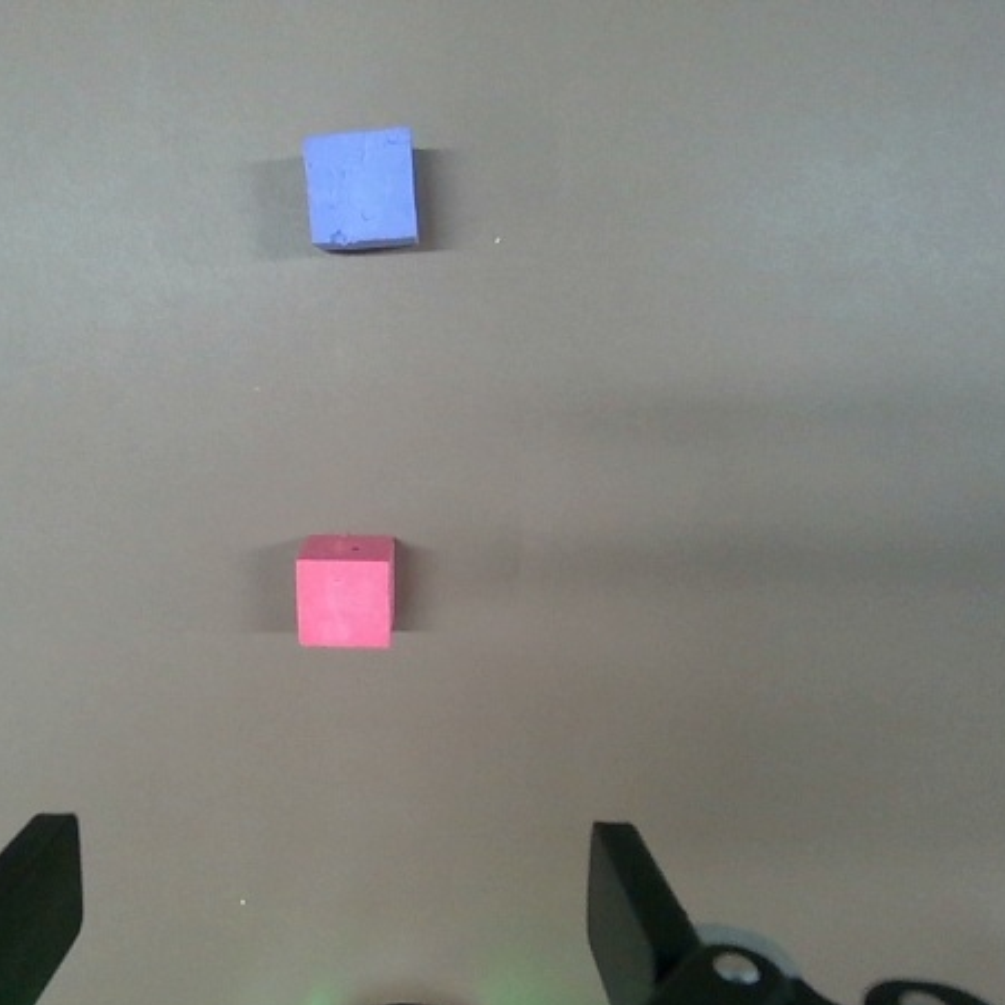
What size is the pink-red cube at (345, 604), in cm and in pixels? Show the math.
True size ~ 7.5 cm
Opposite edges: (345, 535), (345, 647)
Size in the image = 647 - 535 = 112 px
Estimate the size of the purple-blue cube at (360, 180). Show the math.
True size ~ 6.2 cm
Opposite edges: (356, 133), (366, 249)
Size in the image = sqrt((366 - 356)**2 + (249 - 133)**2) = 116 px
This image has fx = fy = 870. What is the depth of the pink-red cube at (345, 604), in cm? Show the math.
Depth = focal length * true size / size in the image = 870 * 7.5 / 112 = 58.3 cm
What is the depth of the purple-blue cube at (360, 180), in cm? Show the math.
Depth = focal length * true size / size in the image = 870 * 6.2 / 116 = 46.5 cm
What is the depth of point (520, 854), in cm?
66.4
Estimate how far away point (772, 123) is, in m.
0.52
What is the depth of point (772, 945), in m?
0.68
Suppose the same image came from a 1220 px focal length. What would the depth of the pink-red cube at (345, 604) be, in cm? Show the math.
Depth = focal length * true size / size in the image = 1220 * 7.5 / 112 = 81.7 cm
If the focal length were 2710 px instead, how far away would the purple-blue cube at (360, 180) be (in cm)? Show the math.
Depth = focal length * true size / size in the image = 2710 * 6.2 / 116 = 144.8 cm
